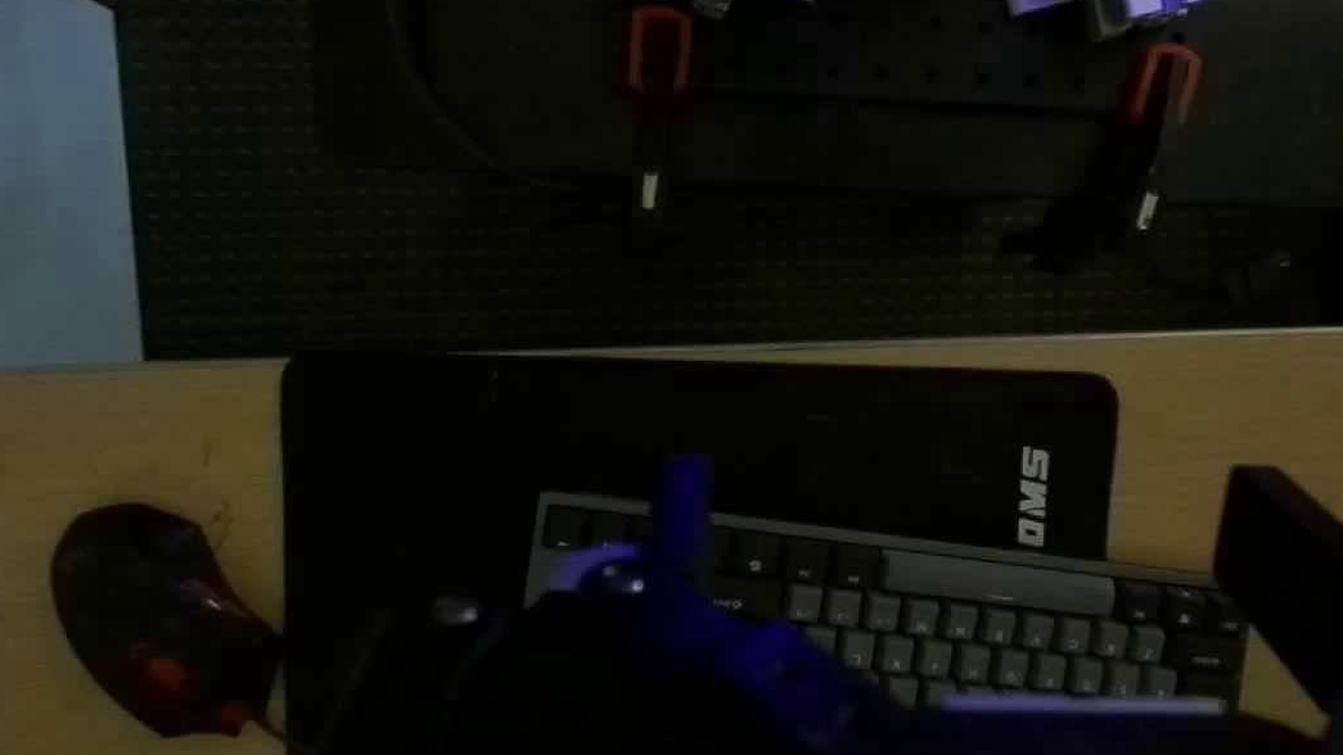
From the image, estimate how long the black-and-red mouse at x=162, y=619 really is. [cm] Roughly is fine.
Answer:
It comes to about 12 centimeters.
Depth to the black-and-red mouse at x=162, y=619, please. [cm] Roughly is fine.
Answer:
About 41 centimeters from the camera.
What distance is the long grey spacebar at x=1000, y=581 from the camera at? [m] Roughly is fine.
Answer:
The camera is 0.45 meters from the long grey spacebar at x=1000, y=581.
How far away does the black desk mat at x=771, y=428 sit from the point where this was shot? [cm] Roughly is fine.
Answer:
Depth: 46 centimeters.
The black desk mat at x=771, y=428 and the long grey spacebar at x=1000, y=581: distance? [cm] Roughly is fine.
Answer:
The distance is about 13 centimeters.
